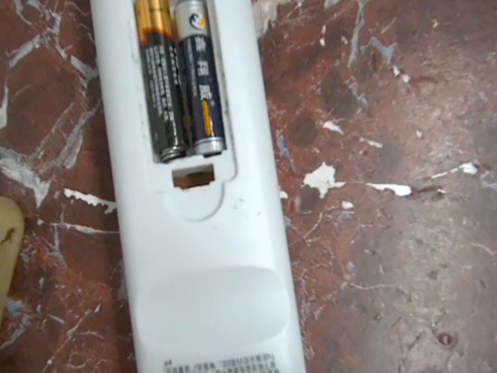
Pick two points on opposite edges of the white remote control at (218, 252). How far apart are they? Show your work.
Real size ~ 4.8 cm
Edge pixels: (123, 265), (287, 244)
Size in pixels = sqrt((287 - 123)**2 + (265 - 244)**2) = 165 px
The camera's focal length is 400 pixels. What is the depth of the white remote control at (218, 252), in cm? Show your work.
Distance = focal length * real size / size in pixels = 400 * 4.8 / 165 = 11.6 cm
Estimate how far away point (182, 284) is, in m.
0.113
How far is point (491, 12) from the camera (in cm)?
13.1
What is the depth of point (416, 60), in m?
0.131
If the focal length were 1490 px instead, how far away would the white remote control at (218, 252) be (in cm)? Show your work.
Distance = focal length * real size / size in pixels = 1490 * 4.8 / 165 = 43.3 cm
